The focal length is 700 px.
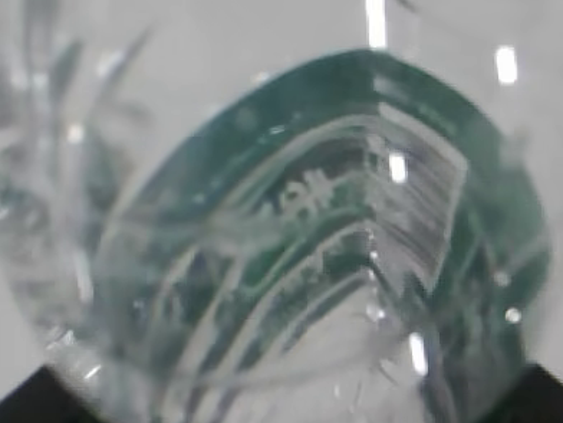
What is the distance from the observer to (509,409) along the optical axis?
0.086 metres

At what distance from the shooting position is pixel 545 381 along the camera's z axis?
0.093m

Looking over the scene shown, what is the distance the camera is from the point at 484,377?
0.096 m

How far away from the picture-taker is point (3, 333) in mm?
309

